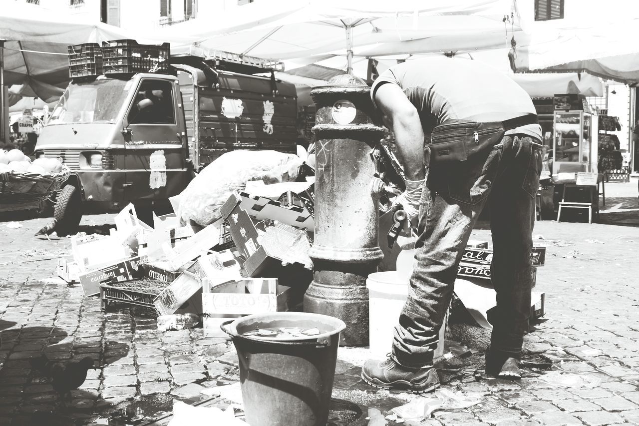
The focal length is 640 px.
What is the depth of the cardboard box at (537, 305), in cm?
459.4
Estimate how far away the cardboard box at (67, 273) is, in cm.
589.8
